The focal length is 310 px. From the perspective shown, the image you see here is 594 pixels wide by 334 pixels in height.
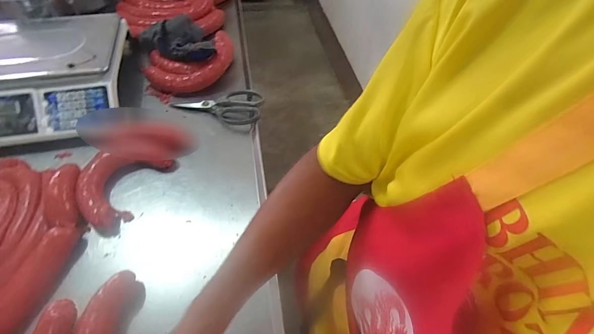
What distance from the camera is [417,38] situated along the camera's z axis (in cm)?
24.1

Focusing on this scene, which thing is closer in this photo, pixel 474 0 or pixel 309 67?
pixel 474 0

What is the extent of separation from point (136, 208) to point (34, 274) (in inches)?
6.09

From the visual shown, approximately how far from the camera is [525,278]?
0.601 ft

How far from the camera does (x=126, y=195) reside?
53.0cm

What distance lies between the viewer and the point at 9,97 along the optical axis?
57.0 centimetres

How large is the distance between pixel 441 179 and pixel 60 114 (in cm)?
66.7

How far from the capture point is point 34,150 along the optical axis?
0.60 meters

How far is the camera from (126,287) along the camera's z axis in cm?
43.2

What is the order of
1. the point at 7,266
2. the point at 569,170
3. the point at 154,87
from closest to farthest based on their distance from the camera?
the point at 569,170, the point at 7,266, the point at 154,87

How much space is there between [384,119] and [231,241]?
334 millimetres

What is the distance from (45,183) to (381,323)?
0.57m

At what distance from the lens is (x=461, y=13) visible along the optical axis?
7.74 inches

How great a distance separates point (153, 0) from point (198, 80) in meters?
0.39

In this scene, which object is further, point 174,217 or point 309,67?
point 309,67

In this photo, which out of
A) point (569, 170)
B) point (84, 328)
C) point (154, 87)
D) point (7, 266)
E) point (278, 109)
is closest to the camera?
point (569, 170)

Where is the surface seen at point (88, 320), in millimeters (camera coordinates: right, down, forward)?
(-261, 192, 389)

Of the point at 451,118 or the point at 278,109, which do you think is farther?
the point at 278,109

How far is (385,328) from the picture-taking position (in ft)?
0.95

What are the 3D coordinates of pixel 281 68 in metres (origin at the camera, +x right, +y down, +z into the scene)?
(-0.104, -0.639, 2.019)

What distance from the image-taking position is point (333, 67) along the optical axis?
82.32 inches

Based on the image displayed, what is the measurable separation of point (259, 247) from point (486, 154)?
221mm

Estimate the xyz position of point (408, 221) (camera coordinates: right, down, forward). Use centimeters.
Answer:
(8.7, 4.3, 24.3)
